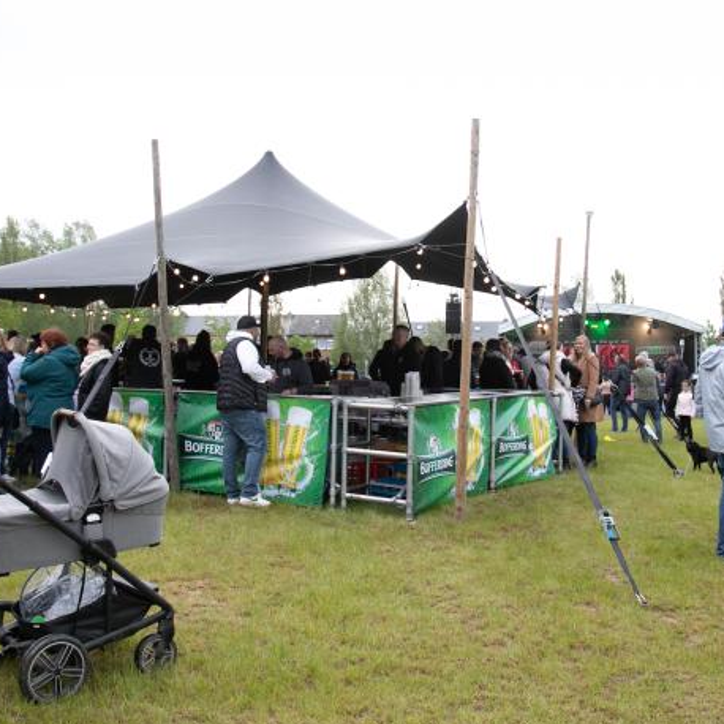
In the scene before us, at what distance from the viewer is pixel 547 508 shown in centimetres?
790

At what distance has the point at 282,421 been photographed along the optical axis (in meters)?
7.76

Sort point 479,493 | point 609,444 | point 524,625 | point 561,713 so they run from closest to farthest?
1. point 561,713
2. point 524,625
3. point 479,493
4. point 609,444

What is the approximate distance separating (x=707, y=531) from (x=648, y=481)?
8.92 feet

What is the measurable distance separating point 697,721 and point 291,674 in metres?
1.83

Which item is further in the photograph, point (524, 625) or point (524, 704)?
point (524, 625)

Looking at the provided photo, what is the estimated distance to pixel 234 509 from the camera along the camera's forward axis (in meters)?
7.53

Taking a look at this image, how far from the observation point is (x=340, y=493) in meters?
7.61

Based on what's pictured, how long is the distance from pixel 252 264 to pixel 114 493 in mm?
5453

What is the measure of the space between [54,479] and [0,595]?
66.6 inches

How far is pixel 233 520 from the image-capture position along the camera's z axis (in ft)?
23.2

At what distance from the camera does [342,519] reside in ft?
23.4

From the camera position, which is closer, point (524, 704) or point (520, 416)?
point (524, 704)

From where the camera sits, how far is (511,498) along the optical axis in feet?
27.4

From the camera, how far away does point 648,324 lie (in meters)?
30.1

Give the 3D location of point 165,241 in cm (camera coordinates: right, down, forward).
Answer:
(-267, -164, 1081)

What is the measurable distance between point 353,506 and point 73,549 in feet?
14.2

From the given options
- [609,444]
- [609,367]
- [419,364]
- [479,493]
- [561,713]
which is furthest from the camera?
[609,367]

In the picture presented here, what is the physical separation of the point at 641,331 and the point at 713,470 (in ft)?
70.3

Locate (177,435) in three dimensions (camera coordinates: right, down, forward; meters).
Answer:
(-1.94, 0.78, 8.44)

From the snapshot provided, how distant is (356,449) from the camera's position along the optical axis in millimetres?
7436

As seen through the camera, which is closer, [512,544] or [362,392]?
[512,544]

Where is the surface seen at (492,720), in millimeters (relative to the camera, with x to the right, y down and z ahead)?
(555, 1522, 3396)
